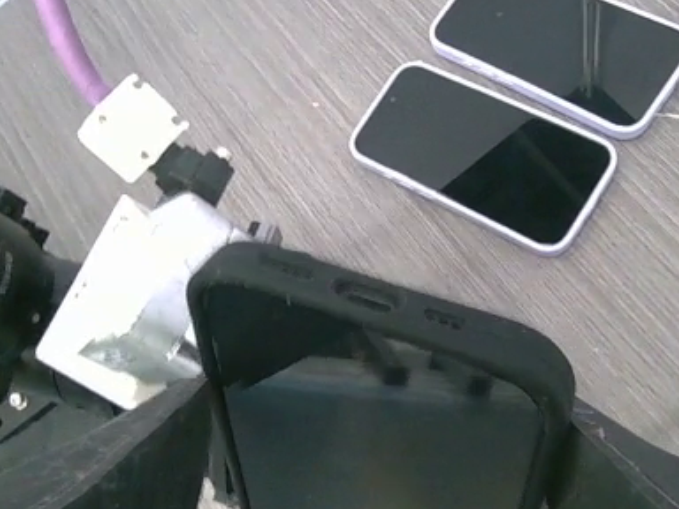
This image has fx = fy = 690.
The image puts the phone near (375, 463) at a depth of 14.1 centimetres.
Comparing the spot at pixel (494, 188) and the spot at pixel (214, 41), the more distant object is the spot at pixel (214, 41).
Along the camera's viewing axis, the spot at pixel (425, 71) is 43.7 centimetres out.
The distance from the phone near (375, 463) to the spot at pixel (358, 405) is 1.7 centimetres.
Looking through the camera, the spot at pixel (404, 333) is about 11.7 centimetres away.
The z-distance from the camera to the spot at pixel (126, 211) is 18.1 centimetres.
